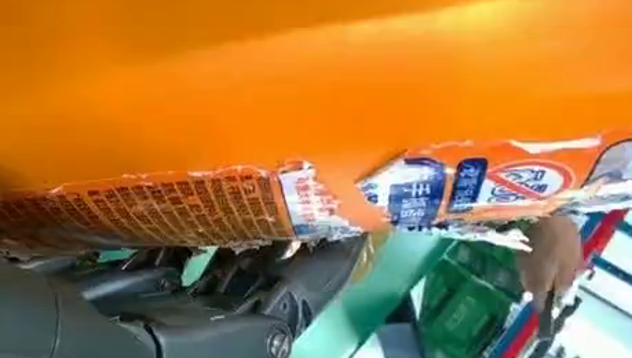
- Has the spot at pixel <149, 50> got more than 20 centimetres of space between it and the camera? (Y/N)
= N
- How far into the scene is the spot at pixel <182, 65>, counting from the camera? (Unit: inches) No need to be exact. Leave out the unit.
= 3
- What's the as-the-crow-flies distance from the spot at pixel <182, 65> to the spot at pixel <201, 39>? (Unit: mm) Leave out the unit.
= 5
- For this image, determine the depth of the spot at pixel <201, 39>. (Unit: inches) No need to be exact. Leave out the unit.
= 3
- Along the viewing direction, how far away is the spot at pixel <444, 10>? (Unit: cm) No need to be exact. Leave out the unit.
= 8
